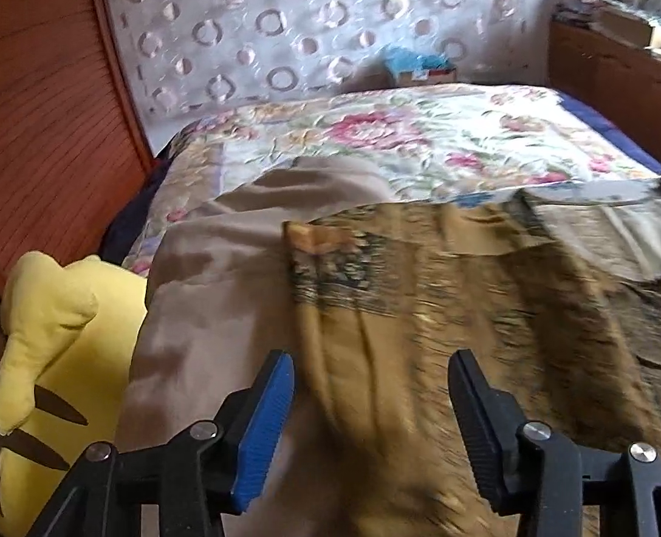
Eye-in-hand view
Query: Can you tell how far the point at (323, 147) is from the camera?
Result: 92.6 centimetres
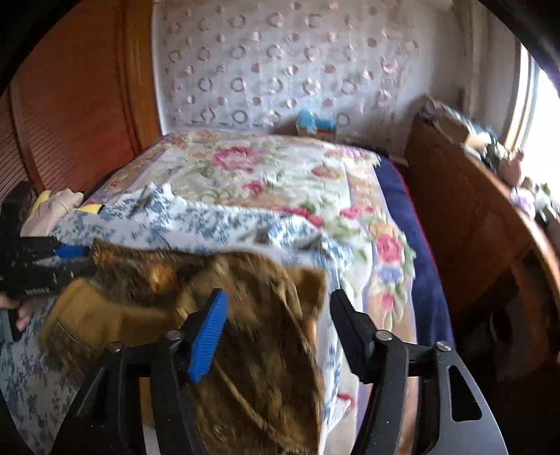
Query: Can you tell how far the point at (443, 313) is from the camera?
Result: 54.3 centimetres
